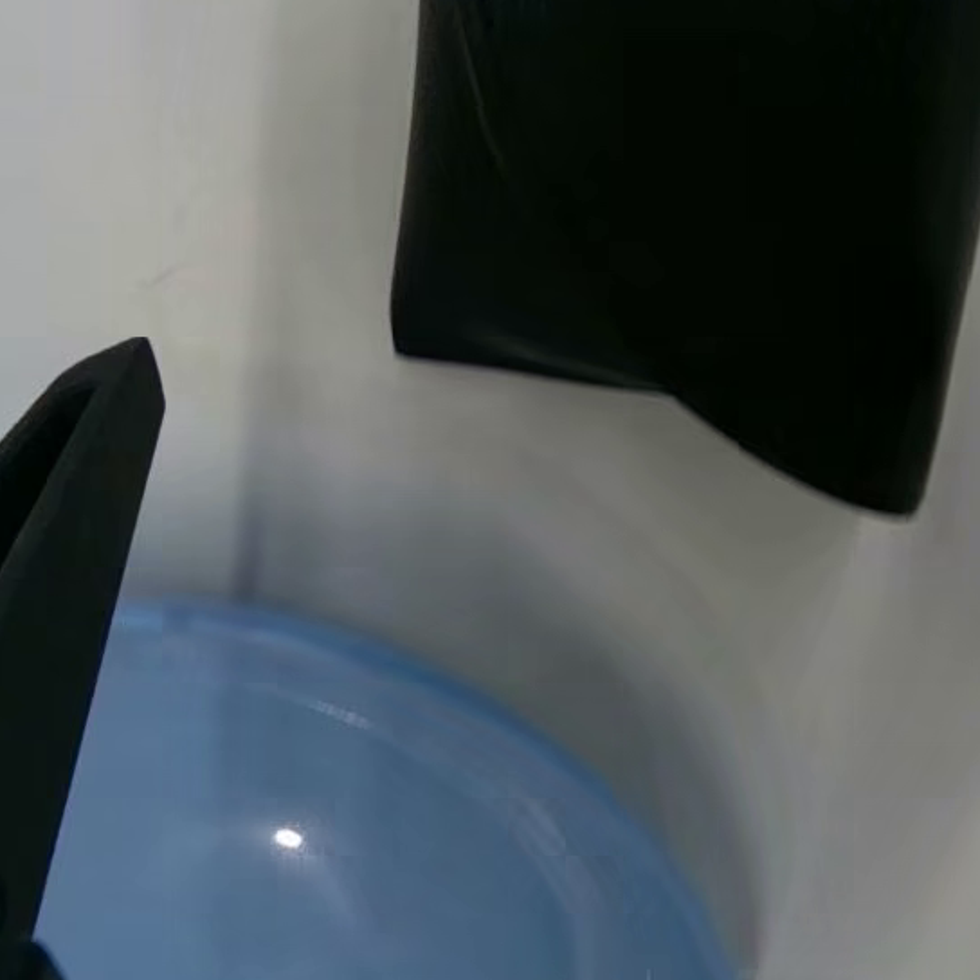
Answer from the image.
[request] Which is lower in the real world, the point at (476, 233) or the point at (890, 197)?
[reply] The point at (476, 233)
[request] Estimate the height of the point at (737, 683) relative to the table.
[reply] Approx. 0.0 inches
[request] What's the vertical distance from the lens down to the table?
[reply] Approx. 6.4 inches
